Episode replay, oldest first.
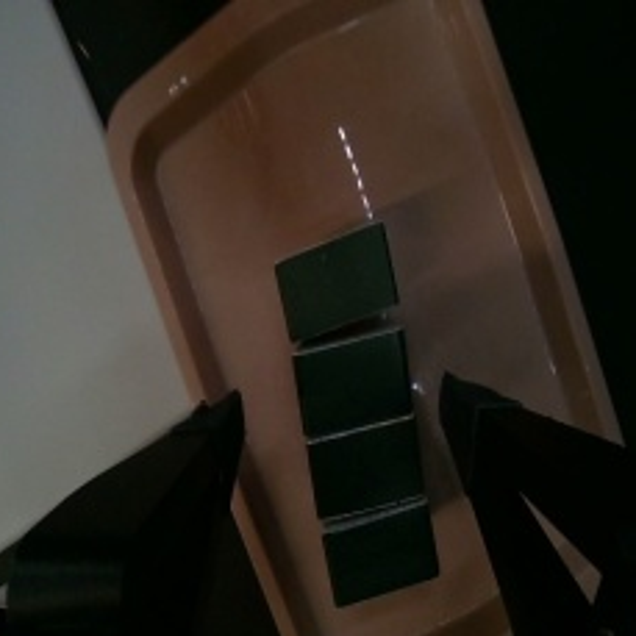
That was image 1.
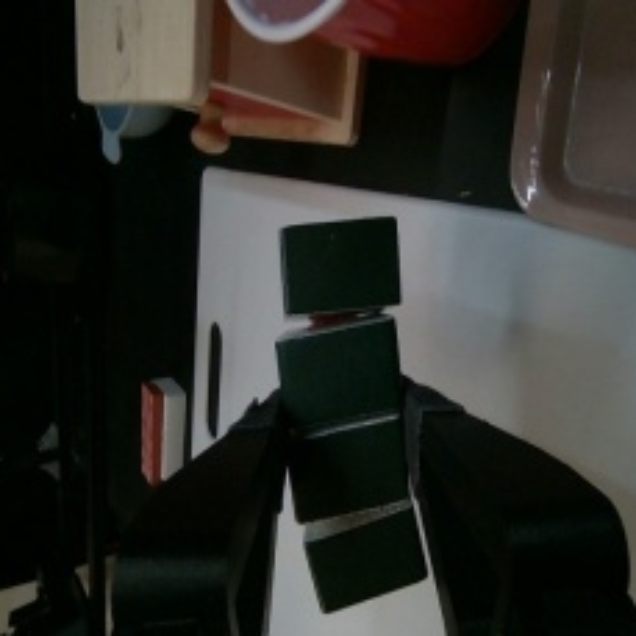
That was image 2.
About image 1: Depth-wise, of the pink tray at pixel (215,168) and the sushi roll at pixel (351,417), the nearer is the sushi roll.
